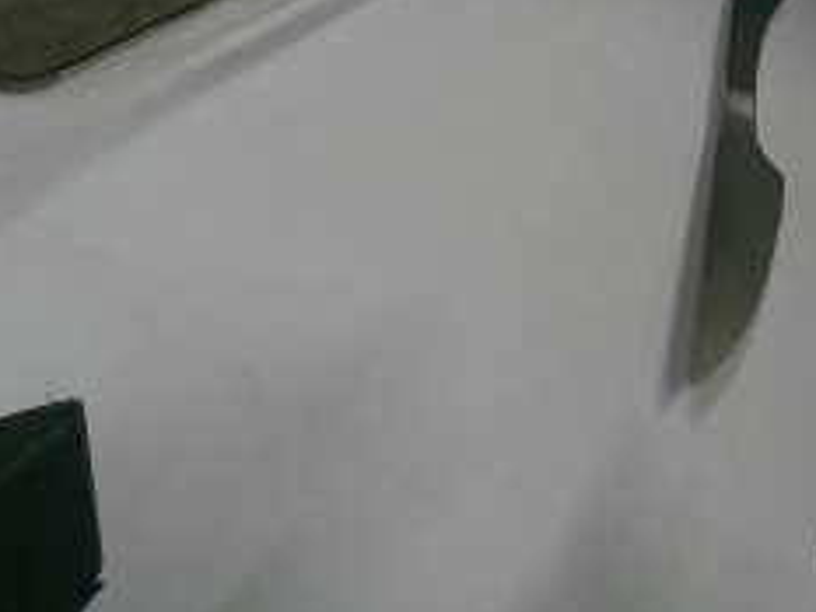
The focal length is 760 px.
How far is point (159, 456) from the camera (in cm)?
13.7
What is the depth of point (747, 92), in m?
0.24
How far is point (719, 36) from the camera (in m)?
0.28
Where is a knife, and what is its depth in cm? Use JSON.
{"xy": [744, 215], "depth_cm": 20.3}
